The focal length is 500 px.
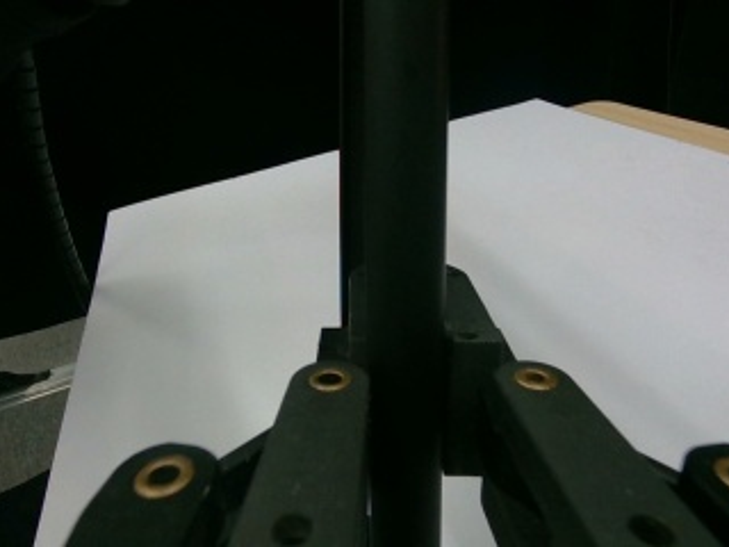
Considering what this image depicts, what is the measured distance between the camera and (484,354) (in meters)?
0.080

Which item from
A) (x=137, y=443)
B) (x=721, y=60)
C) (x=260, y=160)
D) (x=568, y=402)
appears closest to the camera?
(x=568, y=402)

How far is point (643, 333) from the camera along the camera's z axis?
24.3cm

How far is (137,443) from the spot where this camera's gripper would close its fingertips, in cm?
18.2

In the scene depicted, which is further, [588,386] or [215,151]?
[215,151]

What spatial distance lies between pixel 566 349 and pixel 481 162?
0.833 feet

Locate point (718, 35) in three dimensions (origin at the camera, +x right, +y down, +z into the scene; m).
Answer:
(0.892, -0.600, 1.239)

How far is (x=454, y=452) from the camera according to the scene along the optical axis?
0.084m

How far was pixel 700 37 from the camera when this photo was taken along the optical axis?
4.114 feet

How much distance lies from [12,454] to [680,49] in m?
1.913

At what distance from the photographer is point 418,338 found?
0.257 ft

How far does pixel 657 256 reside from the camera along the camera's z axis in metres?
0.294

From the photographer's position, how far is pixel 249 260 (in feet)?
1.193

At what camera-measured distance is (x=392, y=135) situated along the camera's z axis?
0.237 feet

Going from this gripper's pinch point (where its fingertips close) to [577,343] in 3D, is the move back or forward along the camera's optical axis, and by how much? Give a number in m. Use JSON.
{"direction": "forward", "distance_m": 0.132}

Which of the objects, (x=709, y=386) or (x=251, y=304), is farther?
(x=251, y=304)

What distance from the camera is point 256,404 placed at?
24.2 centimetres

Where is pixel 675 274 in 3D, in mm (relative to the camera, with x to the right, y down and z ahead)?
(175, 1, 277)

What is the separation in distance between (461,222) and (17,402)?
4.436ft

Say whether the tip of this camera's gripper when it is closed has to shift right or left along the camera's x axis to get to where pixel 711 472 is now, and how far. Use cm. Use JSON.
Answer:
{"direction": "right", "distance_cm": 3.1}

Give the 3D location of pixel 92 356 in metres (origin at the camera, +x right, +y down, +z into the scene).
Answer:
(-0.164, 0.050, 0.296)

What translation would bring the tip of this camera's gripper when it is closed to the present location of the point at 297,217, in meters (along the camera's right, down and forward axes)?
(-0.065, -0.055, 0.301)

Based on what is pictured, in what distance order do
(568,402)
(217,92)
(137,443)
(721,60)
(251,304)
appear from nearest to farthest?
1. (568,402)
2. (137,443)
3. (251,304)
4. (217,92)
5. (721,60)

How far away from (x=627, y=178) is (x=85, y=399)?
402 millimetres

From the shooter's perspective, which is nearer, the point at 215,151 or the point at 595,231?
the point at 595,231

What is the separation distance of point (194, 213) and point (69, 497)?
0.944 feet
